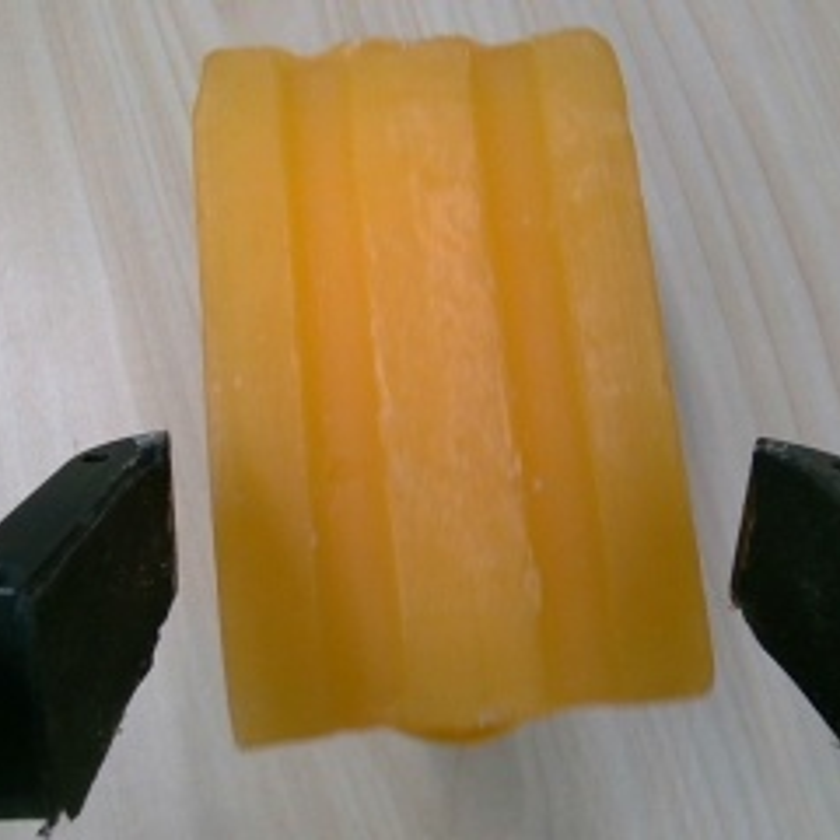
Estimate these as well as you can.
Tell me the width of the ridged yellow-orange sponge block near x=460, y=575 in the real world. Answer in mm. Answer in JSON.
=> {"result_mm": 69}
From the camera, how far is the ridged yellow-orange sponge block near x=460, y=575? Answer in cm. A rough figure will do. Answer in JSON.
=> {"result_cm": 11}
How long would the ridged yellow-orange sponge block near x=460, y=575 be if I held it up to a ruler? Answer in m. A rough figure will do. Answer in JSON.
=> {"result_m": 0.11}
